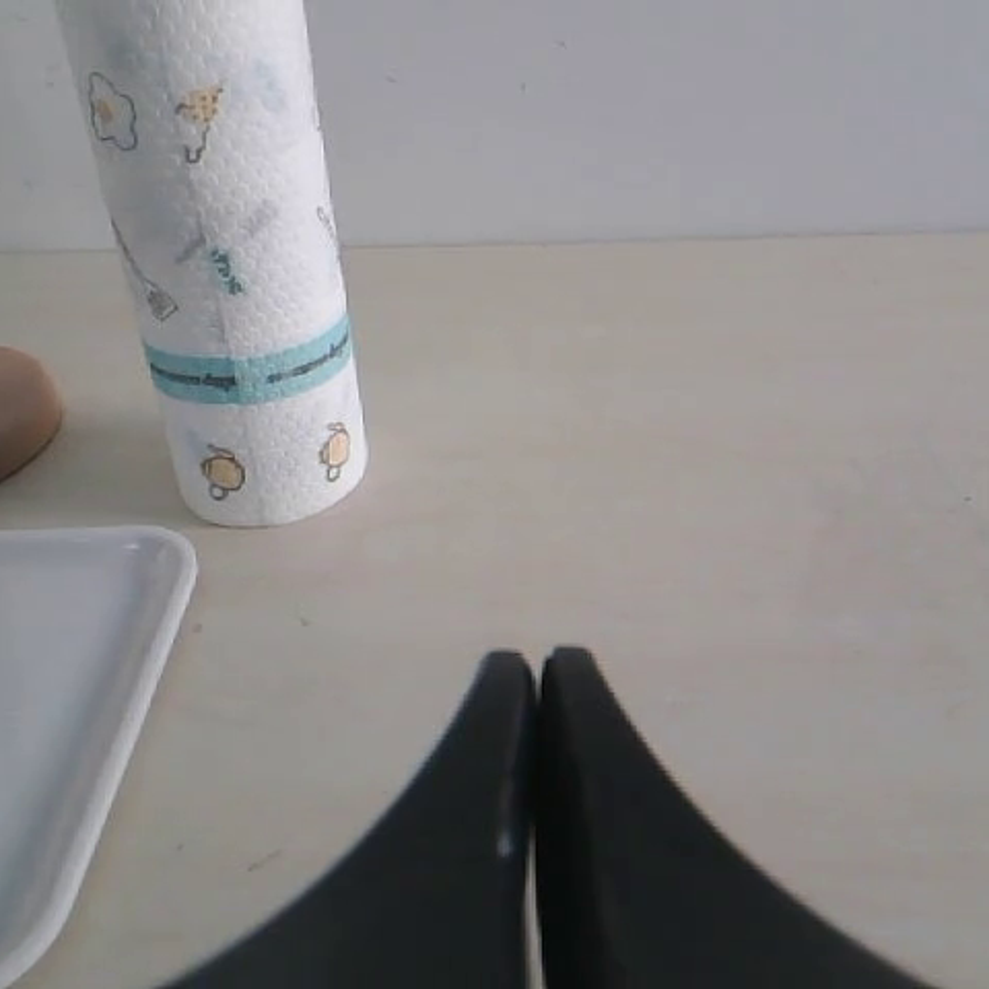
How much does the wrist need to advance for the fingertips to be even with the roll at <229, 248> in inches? 10.4
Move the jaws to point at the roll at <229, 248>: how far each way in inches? 4.3 to the left, 0.5 up
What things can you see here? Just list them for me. Paper towel roll, white tray, brown rounded object, black gripper fingers, pale tabletop
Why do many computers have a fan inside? The fan moves air to carry heat away from parts such as the processor.
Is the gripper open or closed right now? Closed, or very nearly
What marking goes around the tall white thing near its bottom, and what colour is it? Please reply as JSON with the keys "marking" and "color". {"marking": "band", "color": "teal"}
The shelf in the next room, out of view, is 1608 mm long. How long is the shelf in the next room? 1608 mm
